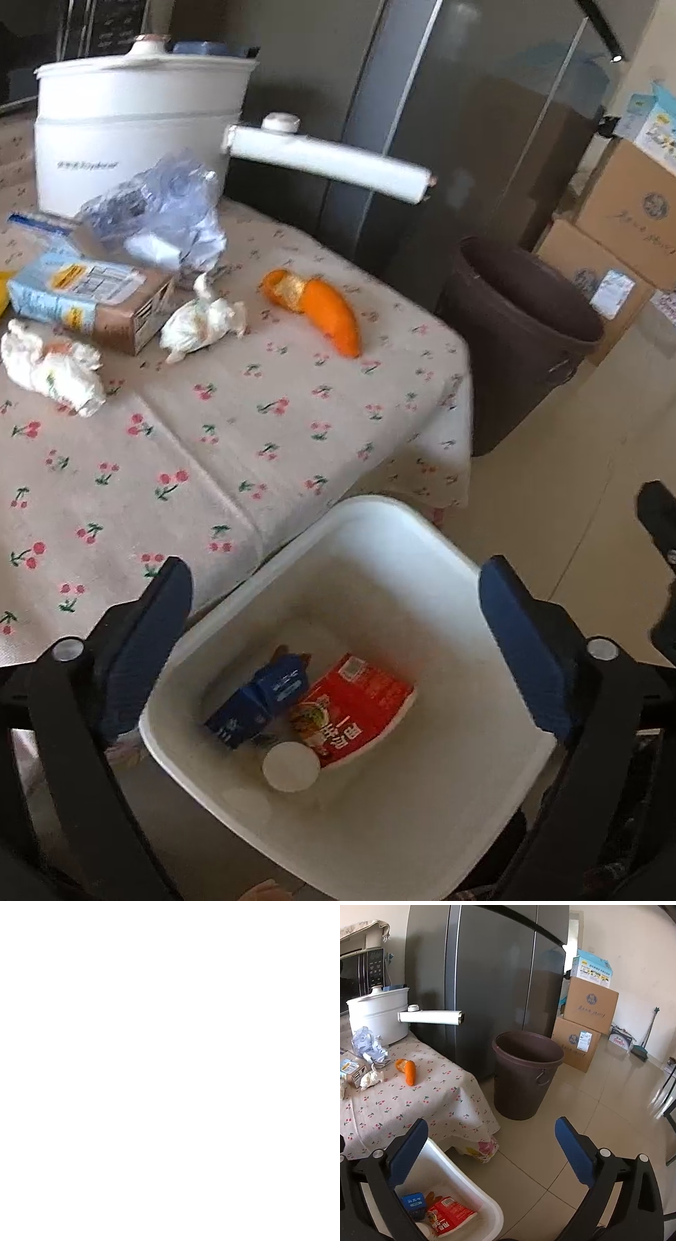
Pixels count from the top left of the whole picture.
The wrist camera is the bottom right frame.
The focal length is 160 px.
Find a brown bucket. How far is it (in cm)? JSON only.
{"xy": [526, 1075], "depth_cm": 47.1}
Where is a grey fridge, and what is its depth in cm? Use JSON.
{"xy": [490, 982], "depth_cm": 51.0}
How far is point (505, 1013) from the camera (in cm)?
65.5
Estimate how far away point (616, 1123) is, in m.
0.617
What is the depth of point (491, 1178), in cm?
43.0
